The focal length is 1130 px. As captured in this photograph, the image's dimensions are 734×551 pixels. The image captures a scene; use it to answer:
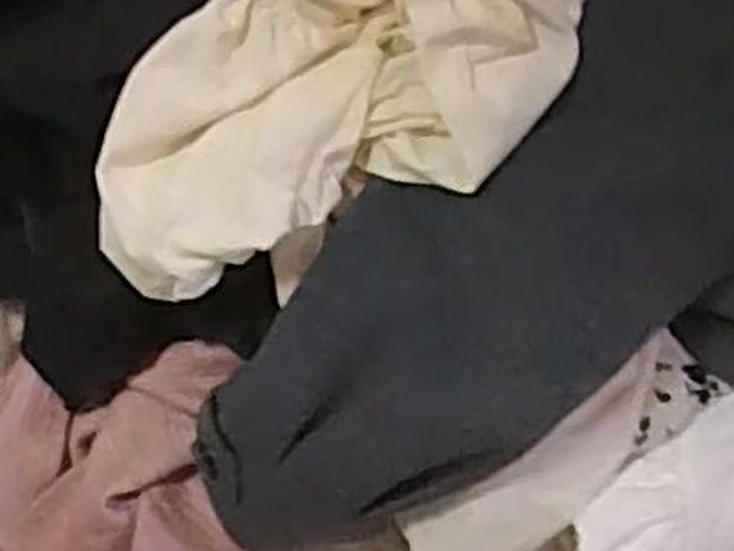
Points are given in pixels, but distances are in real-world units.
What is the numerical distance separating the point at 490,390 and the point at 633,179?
0.147 m

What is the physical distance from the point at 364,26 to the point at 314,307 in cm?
18.1

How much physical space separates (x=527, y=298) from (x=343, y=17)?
204 mm

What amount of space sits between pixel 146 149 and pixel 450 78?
179mm

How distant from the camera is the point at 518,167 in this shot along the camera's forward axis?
0.651 meters

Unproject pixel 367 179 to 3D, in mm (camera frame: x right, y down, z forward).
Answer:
(0, -56, 662)

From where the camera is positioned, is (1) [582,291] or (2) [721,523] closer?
(1) [582,291]

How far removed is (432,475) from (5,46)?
38.2 centimetres

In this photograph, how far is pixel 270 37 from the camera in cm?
65.2

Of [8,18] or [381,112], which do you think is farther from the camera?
[8,18]

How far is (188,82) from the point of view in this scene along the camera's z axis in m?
0.641

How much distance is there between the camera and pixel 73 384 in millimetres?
733

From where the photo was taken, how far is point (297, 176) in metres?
0.632

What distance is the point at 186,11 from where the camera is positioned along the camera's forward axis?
647 mm

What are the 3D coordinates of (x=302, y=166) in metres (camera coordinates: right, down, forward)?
(-0.036, -0.062, 0.633)

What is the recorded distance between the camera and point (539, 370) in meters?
0.596

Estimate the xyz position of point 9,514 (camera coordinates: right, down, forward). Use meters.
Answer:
(-0.235, 0.157, 0.739)

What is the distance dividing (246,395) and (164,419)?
11.8 cm

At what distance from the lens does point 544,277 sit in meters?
0.618

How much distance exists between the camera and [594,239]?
24.67 inches
